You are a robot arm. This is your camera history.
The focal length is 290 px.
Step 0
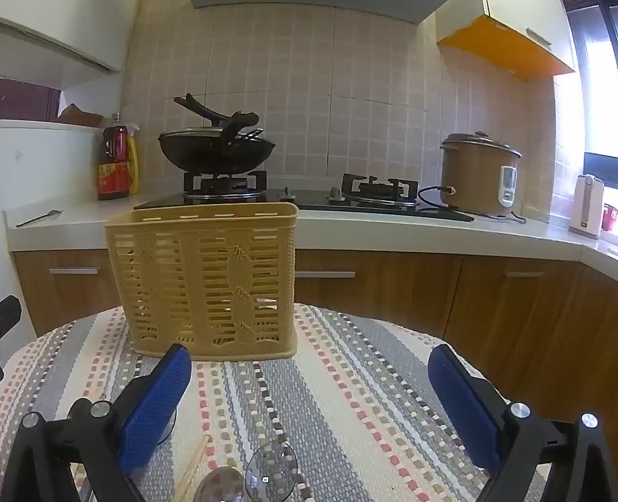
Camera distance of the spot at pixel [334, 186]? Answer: approx. 1.028 meters
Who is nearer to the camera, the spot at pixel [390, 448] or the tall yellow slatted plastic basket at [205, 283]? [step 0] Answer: the spot at pixel [390, 448]
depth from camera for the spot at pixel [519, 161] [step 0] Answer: approx. 1.052 meters
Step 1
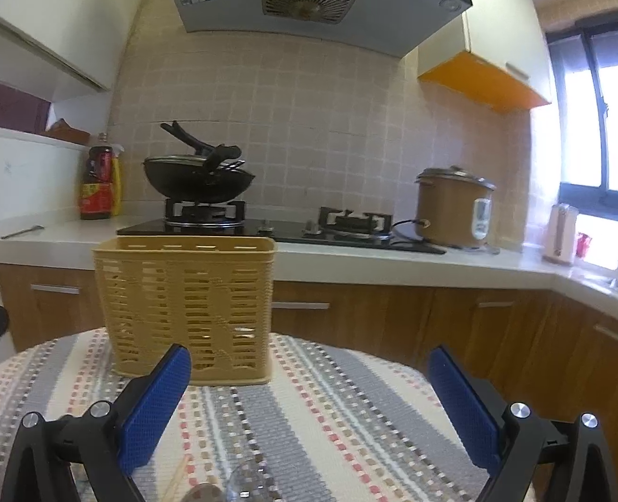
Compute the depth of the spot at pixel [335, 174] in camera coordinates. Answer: approx. 1.055 meters
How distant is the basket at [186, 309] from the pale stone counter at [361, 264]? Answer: approx. 0.319 meters
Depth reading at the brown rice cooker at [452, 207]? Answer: approx. 0.805 meters
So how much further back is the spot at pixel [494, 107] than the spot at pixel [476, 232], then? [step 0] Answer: approx. 0.499 meters
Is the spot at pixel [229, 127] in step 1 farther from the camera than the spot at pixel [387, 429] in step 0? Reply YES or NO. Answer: YES
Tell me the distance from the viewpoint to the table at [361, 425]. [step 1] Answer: approx. 0.230 meters
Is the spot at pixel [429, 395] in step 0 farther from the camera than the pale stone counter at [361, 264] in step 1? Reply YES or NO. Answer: NO
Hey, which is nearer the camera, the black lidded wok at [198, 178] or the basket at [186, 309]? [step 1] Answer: the basket
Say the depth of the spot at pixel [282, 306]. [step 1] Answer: approx. 0.488 meters
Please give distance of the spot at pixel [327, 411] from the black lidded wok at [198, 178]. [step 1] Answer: approx. 0.545 meters
